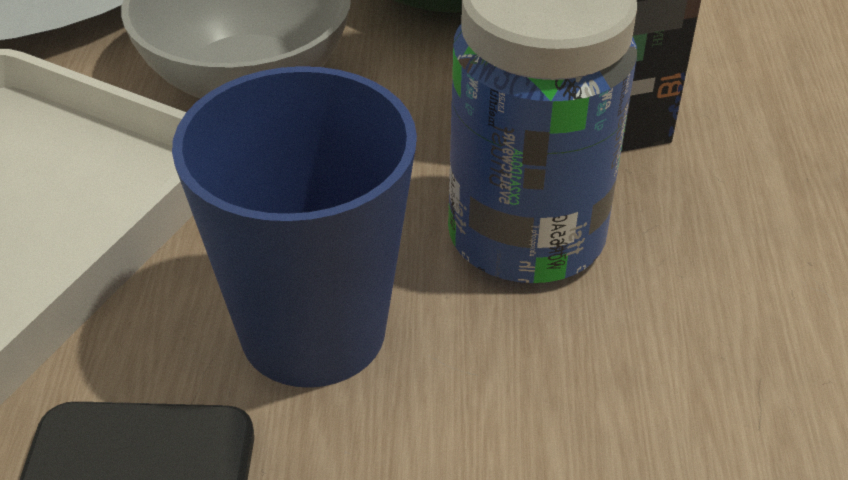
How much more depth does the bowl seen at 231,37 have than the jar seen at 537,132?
~16.3 cm
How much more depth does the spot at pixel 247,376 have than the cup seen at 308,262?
~5.7 cm
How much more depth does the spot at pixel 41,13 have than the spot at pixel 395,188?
~19.8 cm
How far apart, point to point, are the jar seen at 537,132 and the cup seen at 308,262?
~8.8 cm
